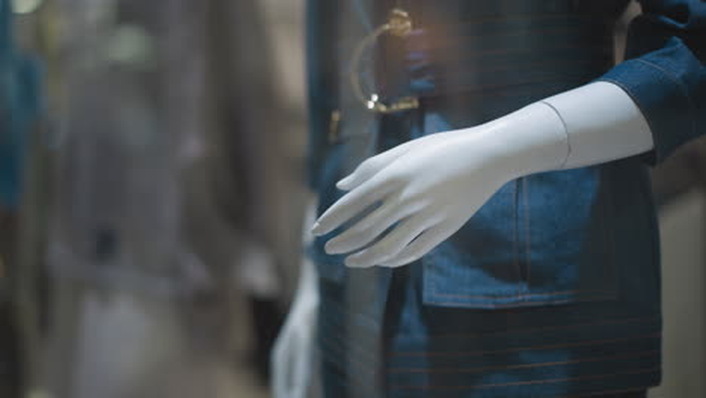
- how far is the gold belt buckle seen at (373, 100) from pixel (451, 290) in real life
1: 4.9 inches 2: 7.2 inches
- 2: 7.2 inches
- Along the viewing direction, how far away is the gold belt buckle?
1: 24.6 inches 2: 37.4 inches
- 2: 37.4 inches
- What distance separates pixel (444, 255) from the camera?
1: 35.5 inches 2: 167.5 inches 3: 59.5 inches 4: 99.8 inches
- 1: 35.5 inches
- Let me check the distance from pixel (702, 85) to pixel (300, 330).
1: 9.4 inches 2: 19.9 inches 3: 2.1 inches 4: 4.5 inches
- 2: 19.9 inches
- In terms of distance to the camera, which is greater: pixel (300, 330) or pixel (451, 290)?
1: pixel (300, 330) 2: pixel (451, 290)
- 1: pixel (300, 330)
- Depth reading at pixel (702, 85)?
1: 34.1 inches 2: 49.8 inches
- 1: 34.1 inches
